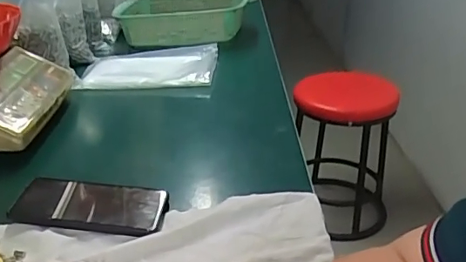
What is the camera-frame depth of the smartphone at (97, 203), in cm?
52.7
